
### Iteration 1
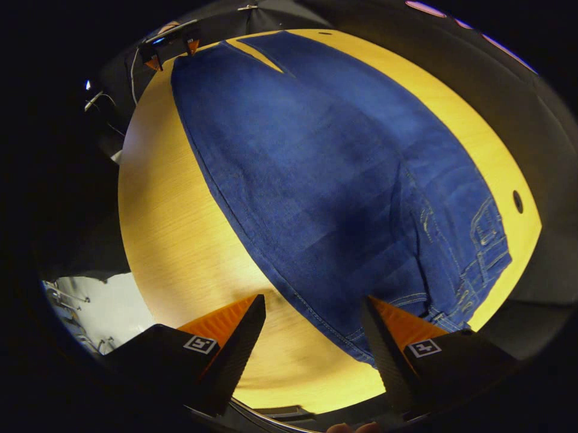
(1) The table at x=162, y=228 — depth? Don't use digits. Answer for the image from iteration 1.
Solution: seven inches
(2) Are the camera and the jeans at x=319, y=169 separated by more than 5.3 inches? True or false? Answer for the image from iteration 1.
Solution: true

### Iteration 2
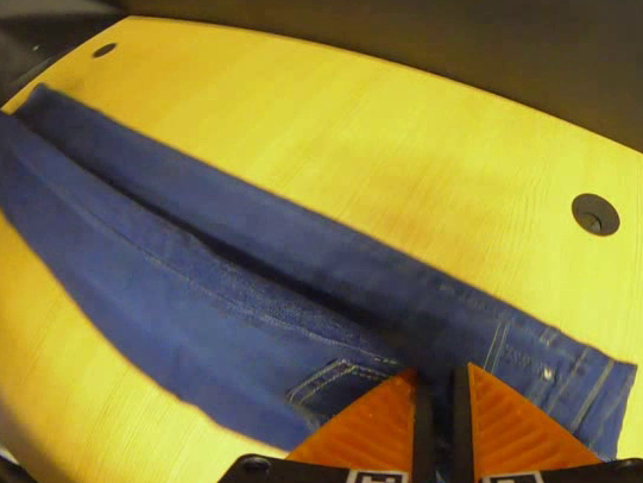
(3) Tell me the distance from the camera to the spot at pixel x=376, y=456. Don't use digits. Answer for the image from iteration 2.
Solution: three inches

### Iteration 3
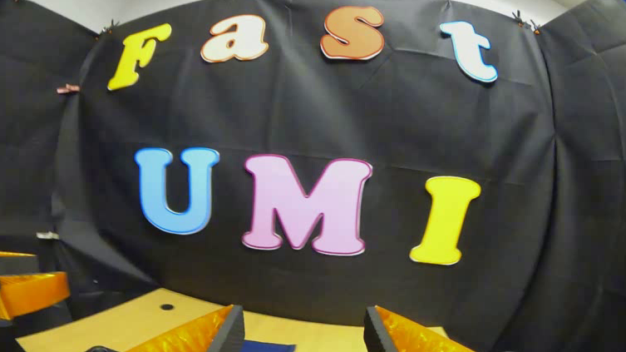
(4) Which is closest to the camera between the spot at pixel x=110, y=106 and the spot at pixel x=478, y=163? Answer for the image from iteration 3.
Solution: the spot at pixel x=478, y=163
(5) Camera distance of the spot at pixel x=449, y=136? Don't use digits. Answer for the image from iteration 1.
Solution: seven inches
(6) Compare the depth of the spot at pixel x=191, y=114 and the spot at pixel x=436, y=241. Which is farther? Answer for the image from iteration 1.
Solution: the spot at pixel x=191, y=114
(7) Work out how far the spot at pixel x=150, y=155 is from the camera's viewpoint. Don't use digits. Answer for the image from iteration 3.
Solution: thirty-one inches
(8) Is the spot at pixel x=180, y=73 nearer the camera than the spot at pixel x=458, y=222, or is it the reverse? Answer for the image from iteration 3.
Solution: the spot at pixel x=458, y=222
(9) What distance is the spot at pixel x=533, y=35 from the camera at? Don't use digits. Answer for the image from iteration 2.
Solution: eleven inches
